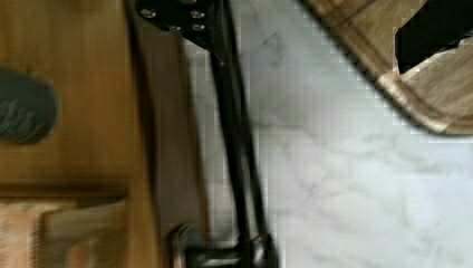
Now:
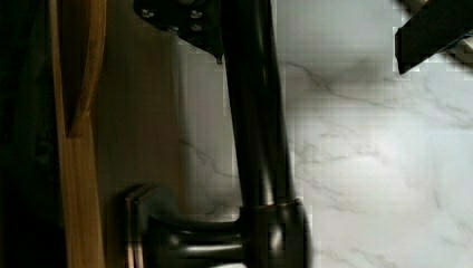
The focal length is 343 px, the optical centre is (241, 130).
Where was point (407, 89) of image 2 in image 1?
[381, 145]
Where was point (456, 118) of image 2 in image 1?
[416, 165]
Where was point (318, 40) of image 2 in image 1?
[318, 112]
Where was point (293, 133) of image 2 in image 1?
[303, 177]
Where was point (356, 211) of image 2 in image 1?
[349, 231]
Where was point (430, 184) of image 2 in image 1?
[400, 211]
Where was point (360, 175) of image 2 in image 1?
[351, 206]
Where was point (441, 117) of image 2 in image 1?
[405, 164]
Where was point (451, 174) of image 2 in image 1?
[414, 204]
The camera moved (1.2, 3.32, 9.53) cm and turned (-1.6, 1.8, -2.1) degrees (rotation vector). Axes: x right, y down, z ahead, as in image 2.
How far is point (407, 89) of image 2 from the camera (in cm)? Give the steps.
Same point in image 1: (381, 145)
Lens distortion: small
Without the rotation = (381, 145) rotated by (1.6, -1.8, 2.1) degrees = (368, 140)
Shift in y = 140 - 89 = 51 px
Pixels from centre = 140 - 130 = 10 px
Depth = (focal length * move down - pixels from centre * move ahead) / shift = (343 * 3.32 - 10 * 9.53) / 51 = (1138.76 - 95.3) / 51 = 1043.46 / 51 = 20.5 cm
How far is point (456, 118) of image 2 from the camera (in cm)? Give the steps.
Same point in image 1: (416, 165)
Lens distortion: small
Without the rotation = (416, 165) rotated by (1.6, -1.8, 2.1) degrees = (401, 161)
Shift in x = 401 - 456 = -55 px
Pixels from centre = 401 - 241 = 160 px
Depth = (focal length * move right - pixels from centre * move ahead) / shift = (343 * 1.2 - 160 * 9.53) / (-55) = (411.6 - 1524.8) / (-55) = -1113.2 / (-55) = 20.2 cm
